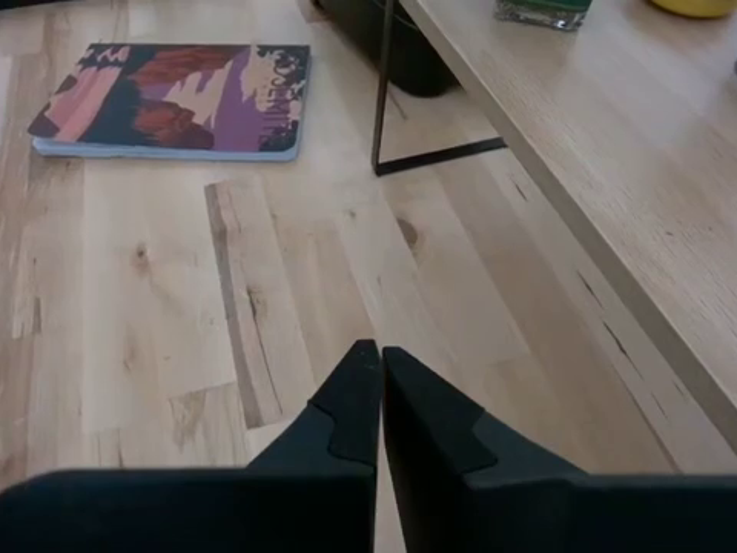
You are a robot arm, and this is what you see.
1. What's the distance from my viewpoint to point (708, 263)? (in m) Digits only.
0.167
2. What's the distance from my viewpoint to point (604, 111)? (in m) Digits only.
0.210
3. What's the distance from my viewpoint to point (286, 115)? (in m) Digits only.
0.414
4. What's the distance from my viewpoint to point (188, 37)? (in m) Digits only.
0.490
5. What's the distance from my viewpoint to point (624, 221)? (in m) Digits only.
0.176
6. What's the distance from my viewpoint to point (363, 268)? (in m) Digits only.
0.339
